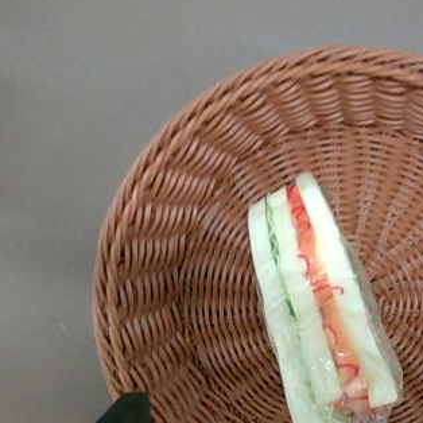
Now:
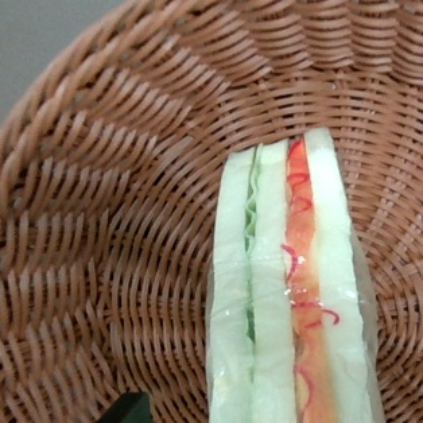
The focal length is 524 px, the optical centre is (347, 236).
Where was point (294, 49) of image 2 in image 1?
[274, 124]
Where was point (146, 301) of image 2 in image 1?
[217, 322]
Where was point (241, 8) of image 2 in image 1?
[233, 111]
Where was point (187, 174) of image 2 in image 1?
[224, 227]
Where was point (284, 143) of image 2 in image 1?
[284, 189]
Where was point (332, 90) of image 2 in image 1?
[307, 144]
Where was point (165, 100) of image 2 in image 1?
[197, 181]
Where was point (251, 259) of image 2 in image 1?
[280, 269]
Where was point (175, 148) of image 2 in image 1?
[211, 212]
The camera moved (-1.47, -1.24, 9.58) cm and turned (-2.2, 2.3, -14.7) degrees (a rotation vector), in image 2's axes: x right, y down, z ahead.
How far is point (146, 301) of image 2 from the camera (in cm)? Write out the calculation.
Match in image 1: (217, 322)
Lens distortion: small
Corrected for the turn = (217, 322) rotated by (2.2, -2.3, 14.7) degrees = (180, 264)
Shift in y = 264 - 301 = -37 px
Pixels from centre = 264 - 236 = 28 px
Depth = (focal length · move down - pixels from centre · move ahead) / shift = (524 · (-1.24) - 28 · 9.58) / (-37) = (-649.76 - 268.24) / (-37) = -918 / (-37) = 24.8 cm
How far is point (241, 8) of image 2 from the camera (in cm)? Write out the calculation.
Match in image 1: (233, 111)
Lens distortion: small
Corrected for the turn = (233, 111) rotated by (2.2, -2.3, 14.7) degrees = (249, 60)
Shift in y = 60 - 8 = 52 px
Pixels from centre = 60 - 236 = -176 px
Depth = (focal length · move down - pixels from centre · move ahead) / shift = (524 · (-1.24) - (-176) · 9.58) / 52 = (-649.76 - (-1686.08)) / 52 = 1036.32 / 52 = 19.9 cm
